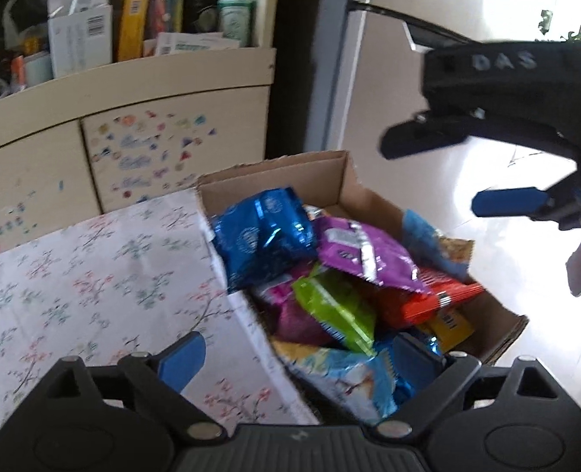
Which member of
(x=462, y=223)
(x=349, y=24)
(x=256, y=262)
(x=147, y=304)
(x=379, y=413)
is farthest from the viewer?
(x=462, y=223)

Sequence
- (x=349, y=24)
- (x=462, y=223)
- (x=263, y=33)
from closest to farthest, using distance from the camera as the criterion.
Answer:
(x=349, y=24), (x=263, y=33), (x=462, y=223)

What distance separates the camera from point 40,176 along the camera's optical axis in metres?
0.32

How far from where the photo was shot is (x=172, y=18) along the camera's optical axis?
35.6cm

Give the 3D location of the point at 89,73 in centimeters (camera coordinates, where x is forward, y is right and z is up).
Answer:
(28.6, -23.5, 19.4)

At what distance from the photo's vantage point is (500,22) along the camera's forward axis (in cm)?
42.8

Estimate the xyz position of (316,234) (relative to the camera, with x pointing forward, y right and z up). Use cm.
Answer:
(24.7, 2.0, 0.1)

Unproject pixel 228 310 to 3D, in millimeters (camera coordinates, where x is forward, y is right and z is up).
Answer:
(294, -59, -70)

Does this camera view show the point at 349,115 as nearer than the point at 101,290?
No

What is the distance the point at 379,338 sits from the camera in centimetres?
21.5

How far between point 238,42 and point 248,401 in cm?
42.4

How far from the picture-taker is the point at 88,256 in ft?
1.11

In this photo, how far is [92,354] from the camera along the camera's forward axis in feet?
0.78

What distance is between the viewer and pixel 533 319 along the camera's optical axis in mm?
673

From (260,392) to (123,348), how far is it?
0.13 meters

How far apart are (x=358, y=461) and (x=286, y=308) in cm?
17.5

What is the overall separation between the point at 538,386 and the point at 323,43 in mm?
492

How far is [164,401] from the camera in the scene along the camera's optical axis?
6.7cm

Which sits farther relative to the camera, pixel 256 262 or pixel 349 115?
pixel 349 115

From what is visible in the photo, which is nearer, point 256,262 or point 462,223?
point 256,262

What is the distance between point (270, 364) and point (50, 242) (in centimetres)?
35.4

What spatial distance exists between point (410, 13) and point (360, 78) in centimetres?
12.8

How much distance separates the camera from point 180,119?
0.39 metres
